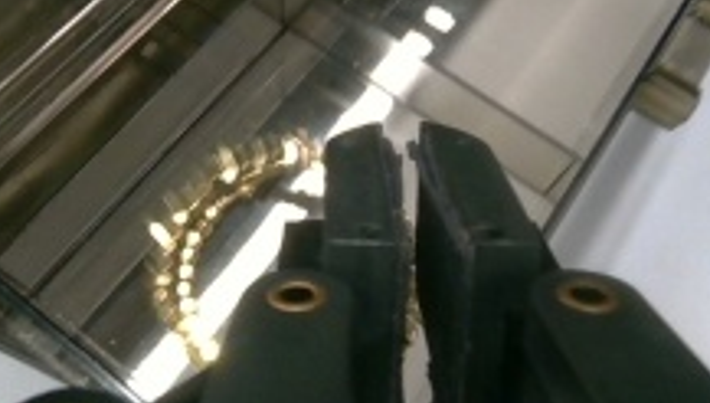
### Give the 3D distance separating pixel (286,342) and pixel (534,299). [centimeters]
About 2.5 centimeters, straight-line.

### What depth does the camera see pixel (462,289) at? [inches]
It's roughly 3.1 inches from the lens.

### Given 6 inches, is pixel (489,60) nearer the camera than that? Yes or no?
no

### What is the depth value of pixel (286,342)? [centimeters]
6.6 centimeters.

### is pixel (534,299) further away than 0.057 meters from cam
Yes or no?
yes

